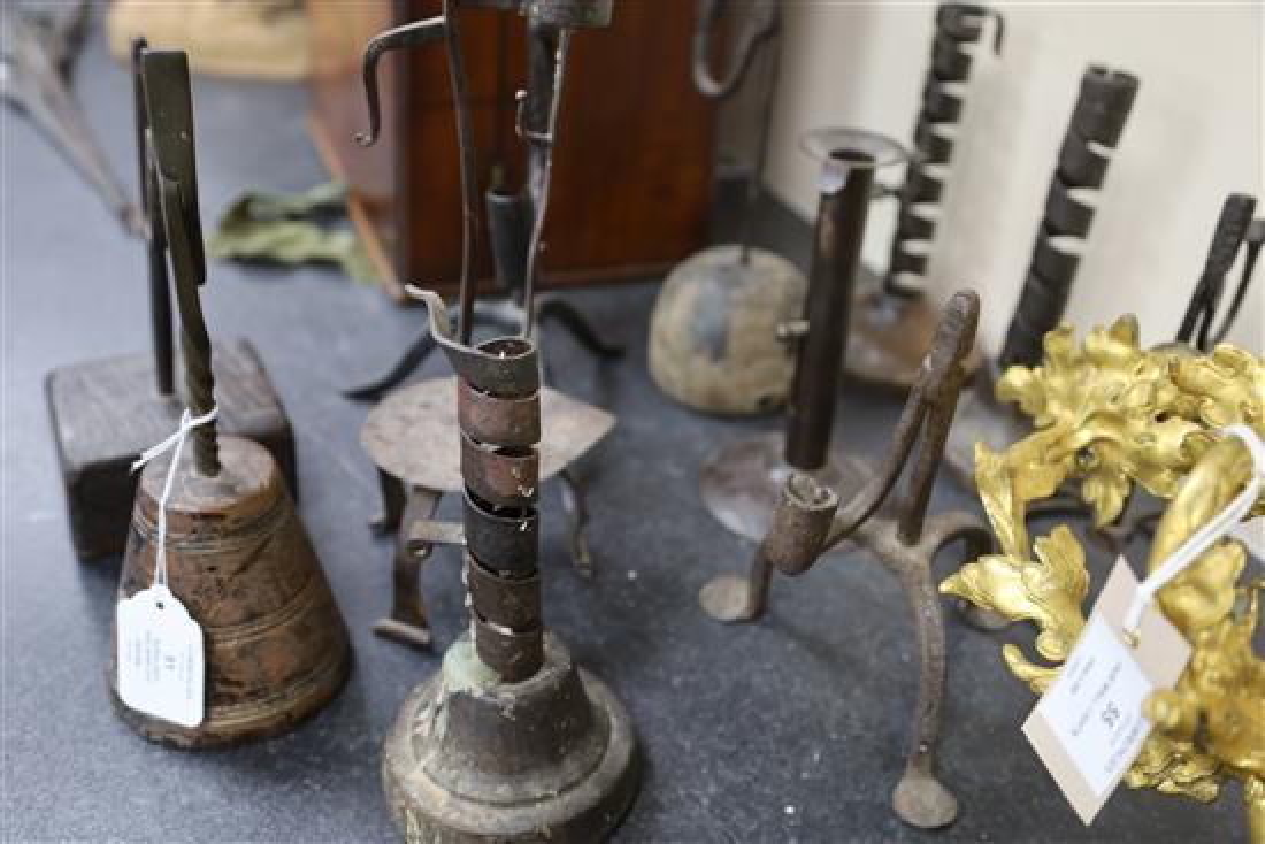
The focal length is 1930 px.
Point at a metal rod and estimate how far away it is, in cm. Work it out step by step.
Position in the image: (150, 242)
Edge pixels: (136, 40), (169, 394)
Size in the image = √((169 − 136)² + (394 − 40)²) = 356 px
True size ≈ 14.2 cm
Depth = focal length × true size / size in the image = 1930 × 14.2 / 356 = 77.0 cm
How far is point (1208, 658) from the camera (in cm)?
54.5
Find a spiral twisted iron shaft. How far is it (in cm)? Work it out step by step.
Position in the image: (1068, 210)
Edge pixels: (1020, 364), (1114, 70)
Size in the image = √((1114 − 1020)² + (364 − 70)²) = 309 px
True size ≈ 12.8 cm
Depth = focal length × true size / size in the image = 1930 × 12.8 / 309 = 79.9 cm
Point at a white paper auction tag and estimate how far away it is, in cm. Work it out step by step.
Position in the image: (1105, 695)
Edge pixels: (1068, 801), (1137, 580)
Size in the image = √((1137 − 1068)² + (801 − 580)²) = 232 px
True size ≈ 6.7 cm
Depth = focal length × true size / size in the image = 1930 × 6.7 / 232 = 55.7 cm
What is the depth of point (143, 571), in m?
0.676
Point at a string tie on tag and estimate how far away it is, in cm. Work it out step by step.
Position in the image: (171, 479)
Edge pixels: (152, 585), (187, 408)
Size in the image = √((187 − 152)² + (585 − 408)²) = 180 px
True size ≈ 6.3 cm
Depth = focal length × true size / size in the image = 1930 × 6.3 / 180 = 67.5 cm
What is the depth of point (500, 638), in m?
0.645
